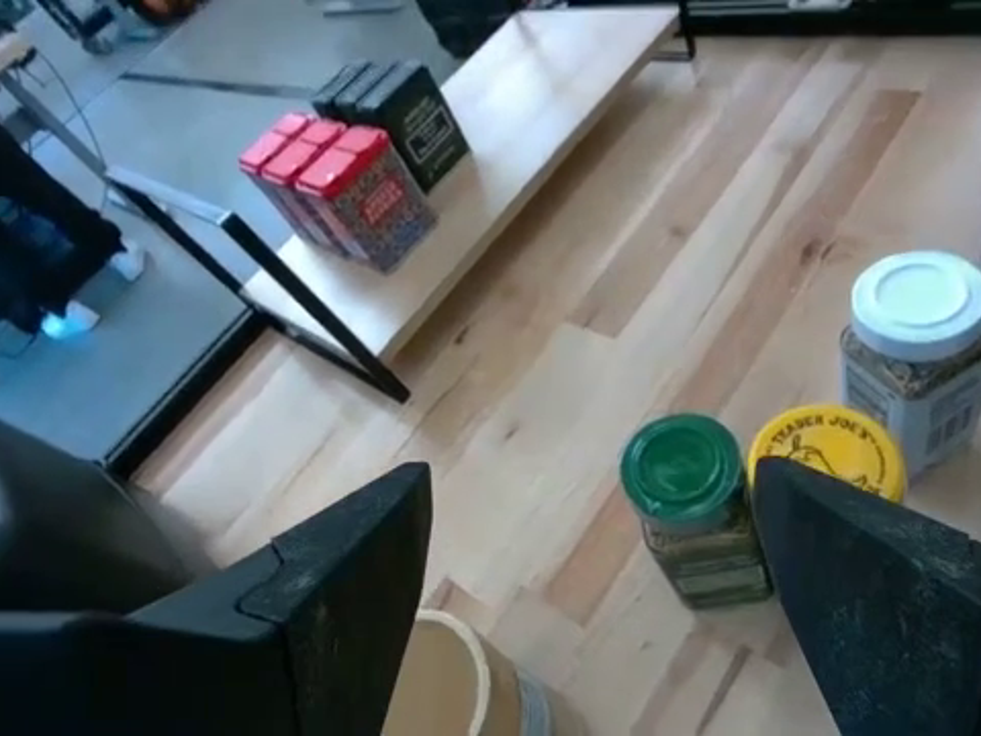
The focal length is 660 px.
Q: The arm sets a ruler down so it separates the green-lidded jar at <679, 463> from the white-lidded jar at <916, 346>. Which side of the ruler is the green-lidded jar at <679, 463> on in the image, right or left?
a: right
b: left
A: b
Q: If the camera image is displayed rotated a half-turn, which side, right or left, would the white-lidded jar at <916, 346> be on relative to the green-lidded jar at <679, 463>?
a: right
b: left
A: b
